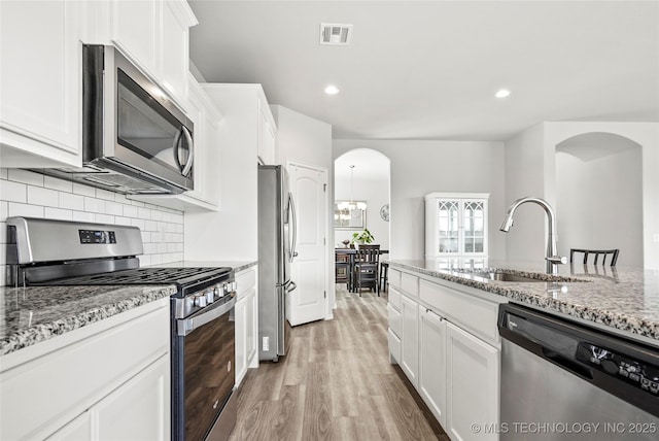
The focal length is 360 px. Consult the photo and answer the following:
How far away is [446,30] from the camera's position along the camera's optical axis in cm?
277

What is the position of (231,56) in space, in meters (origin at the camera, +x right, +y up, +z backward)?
(-0.85, 1.42, -3.12)

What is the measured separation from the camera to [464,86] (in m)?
3.81

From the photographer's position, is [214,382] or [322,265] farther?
[322,265]

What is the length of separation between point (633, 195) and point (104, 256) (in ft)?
20.7

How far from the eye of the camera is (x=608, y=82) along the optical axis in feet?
12.2

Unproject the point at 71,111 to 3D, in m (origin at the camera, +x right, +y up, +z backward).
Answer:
(-0.77, 0.32, -1.08)

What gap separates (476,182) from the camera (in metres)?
5.95

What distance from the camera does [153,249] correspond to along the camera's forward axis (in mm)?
2279

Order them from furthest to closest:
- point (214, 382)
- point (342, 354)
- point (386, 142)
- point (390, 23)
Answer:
point (386, 142) → point (342, 354) → point (390, 23) → point (214, 382)

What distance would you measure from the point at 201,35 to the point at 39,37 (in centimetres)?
206

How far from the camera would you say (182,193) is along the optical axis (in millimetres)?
1968

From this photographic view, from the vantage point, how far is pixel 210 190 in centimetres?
263

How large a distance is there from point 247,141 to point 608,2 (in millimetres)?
2729

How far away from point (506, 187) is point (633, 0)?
3.67 meters

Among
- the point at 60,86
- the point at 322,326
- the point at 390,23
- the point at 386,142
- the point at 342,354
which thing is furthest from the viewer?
the point at 386,142

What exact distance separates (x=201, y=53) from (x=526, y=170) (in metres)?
4.65

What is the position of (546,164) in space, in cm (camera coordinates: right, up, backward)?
(294, 76, -489)

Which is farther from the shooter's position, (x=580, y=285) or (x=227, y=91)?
(x=227, y=91)

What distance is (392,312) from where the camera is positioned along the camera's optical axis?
2857mm

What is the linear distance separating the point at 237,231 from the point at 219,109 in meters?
0.98

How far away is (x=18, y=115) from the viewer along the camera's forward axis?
88 cm

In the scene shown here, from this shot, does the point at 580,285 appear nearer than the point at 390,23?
Yes
